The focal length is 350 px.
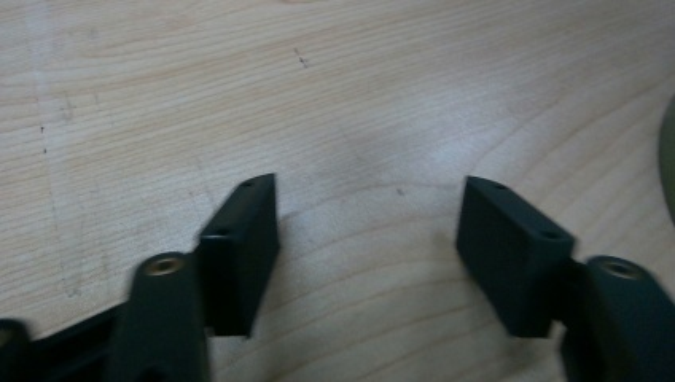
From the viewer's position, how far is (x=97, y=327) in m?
0.064

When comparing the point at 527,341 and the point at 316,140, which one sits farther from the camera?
the point at 316,140

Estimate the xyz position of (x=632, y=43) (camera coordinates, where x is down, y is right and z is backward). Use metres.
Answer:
(-0.062, 0.124, -0.144)

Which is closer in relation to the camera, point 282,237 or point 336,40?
point 282,237

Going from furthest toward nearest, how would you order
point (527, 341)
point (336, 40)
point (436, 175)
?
point (336, 40) → point (436, 175) → point (527, 341)

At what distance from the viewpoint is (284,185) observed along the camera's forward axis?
11.7cm

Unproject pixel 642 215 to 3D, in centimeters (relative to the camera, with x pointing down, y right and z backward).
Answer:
(0.8, 10.0, -11.2)

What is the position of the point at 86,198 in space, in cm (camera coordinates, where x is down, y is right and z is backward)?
(0.2, -8.5, -11.6)

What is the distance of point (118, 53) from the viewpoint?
14.4cm

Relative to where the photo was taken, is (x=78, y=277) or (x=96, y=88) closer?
(x=78, y=277)

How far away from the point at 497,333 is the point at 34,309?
135mm

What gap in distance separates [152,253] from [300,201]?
0.161ft

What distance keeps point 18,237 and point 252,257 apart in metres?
0.092

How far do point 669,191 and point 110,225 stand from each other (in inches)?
7.29

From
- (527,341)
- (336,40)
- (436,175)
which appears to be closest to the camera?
(527,341)

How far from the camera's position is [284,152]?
123 mm

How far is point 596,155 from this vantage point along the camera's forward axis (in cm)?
12.2

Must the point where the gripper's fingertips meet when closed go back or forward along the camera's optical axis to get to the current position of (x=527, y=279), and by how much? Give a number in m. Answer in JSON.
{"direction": "back", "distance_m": 0.046}

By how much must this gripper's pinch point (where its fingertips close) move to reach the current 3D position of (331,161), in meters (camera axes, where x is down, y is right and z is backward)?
(-0.018, -0.012, -0.008)

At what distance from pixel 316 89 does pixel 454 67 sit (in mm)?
57

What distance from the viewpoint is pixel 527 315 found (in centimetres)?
7.0

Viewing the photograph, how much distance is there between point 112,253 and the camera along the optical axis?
108 mm

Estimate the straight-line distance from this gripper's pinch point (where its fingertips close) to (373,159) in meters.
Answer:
0.020

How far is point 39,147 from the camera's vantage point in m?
0.125

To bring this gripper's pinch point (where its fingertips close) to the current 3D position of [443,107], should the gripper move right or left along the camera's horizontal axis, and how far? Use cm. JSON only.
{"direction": "right", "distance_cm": 3.0}

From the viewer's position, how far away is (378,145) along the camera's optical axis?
12.4 cm

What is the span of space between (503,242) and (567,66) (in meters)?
0.107
